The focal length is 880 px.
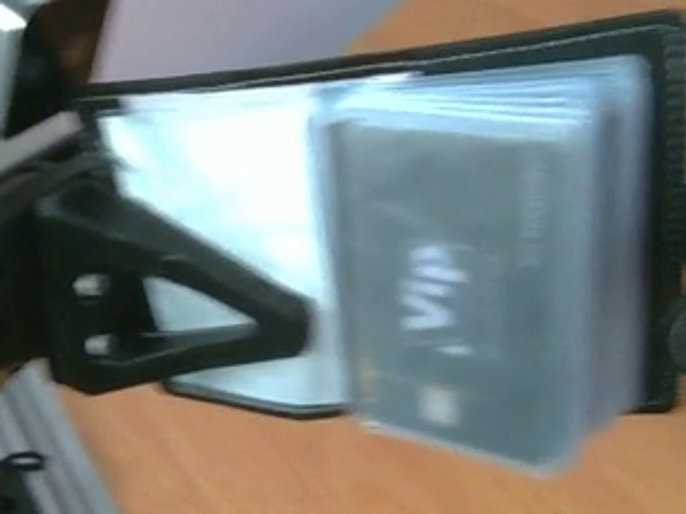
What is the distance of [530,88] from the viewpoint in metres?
0.19

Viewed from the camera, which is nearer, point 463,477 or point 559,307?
point 559,307

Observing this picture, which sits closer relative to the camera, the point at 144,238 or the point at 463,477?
the point at 144,238

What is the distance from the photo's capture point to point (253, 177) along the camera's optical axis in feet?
0.74

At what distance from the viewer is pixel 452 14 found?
806 millimetres

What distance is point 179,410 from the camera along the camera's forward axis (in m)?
0.65

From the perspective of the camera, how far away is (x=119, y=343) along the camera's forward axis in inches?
10.19

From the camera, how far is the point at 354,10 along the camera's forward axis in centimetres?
90.2

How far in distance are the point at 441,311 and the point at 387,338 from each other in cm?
1.7

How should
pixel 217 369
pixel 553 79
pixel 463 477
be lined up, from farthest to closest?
pixel 463 477, pixel 217 369, pixel 553 79

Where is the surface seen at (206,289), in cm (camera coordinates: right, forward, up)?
(-3.7, 23.8, -0.9)

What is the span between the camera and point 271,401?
255 mm

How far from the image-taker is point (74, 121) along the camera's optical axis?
242 millimetres

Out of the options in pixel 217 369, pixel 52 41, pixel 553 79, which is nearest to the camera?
pixel 553 79

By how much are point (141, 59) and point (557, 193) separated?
0.66m

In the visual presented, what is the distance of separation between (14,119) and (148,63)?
0.59 metres

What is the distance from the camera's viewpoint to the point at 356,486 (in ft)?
1.86

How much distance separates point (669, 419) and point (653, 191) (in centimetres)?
36.0

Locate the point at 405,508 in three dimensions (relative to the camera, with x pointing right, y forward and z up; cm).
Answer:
(3.7, 54.6, -15.5)

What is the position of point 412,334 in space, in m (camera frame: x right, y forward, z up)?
(0.016, 0.219, -0.019)

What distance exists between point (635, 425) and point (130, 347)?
0.36 meters

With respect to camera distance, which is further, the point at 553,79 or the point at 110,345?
the point at 110,345

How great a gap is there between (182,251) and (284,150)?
0.139 feet
